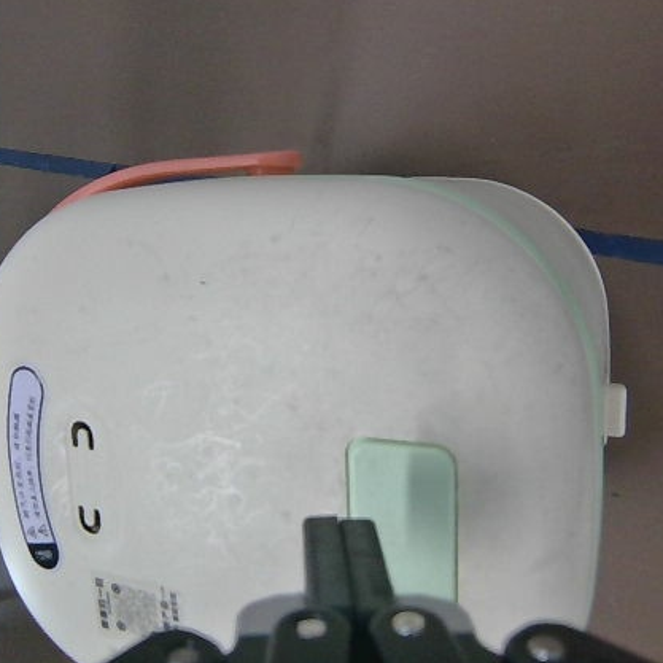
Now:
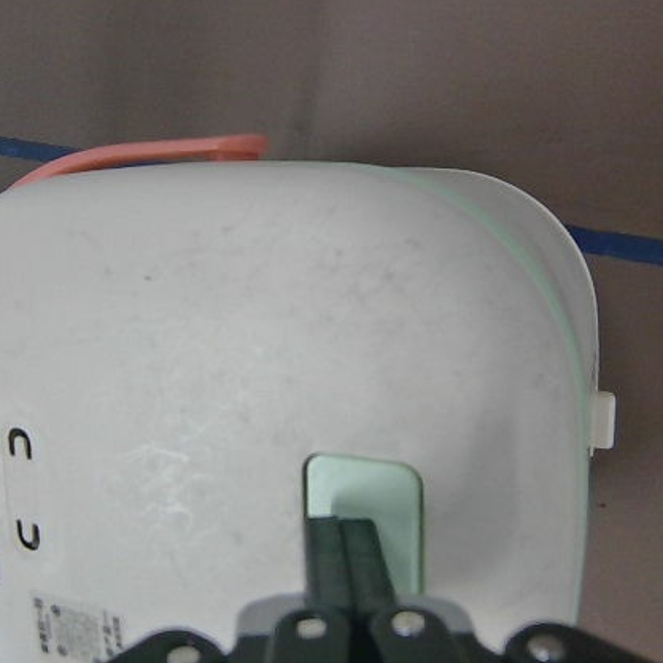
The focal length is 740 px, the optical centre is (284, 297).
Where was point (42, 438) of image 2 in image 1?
[103, 429]
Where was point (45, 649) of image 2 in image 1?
[105, 625]
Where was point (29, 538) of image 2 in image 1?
[90, 522]
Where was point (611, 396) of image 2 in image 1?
[622, 388]
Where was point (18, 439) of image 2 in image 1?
[81, 431]
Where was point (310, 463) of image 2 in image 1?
[352, 447]
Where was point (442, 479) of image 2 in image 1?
[473, 458]
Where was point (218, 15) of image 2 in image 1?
[242, 35]
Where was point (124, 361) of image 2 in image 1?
[181, 358]
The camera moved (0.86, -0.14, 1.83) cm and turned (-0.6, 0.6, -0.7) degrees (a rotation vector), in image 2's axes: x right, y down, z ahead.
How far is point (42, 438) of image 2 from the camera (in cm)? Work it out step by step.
In image 1: (103, 429)
Lens distortion: small
Corrected for the turn = (103, 429) rotated by (0.6, -0.6, 0.7) degrees = (94, 419)
Shift in x = 94 - 42 = 52 px
Pixels from centre = 94 - 284 = -190 px
Depth = (focal length * move right - pixels from centre * move ahead) / shift = (740 * 0.86 - (-190) * 1.83) / 52 = (636.4 - (-347.7)) / 52 = 984.1 / 52 = 18.9 cm
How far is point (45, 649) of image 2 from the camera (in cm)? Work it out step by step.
In image 1: (105, 625)
Lens distortion: small
Corrected for the turn = (105, 625) rotated by (0.6, -0.6, 0.7) degrees = (94, 614)
Shift in x = 94 - 45 = 49 px
Pixels from centre = 94 - 284 = -190 px
Depth = (focal length * move right - pixels from centre * move ahead) / shift = (740 * 0.86 - (-190) * 1.83) / 49 = (636.4 - (-347.7)) / 49 = 984.1 / 49 = 20.1 cm
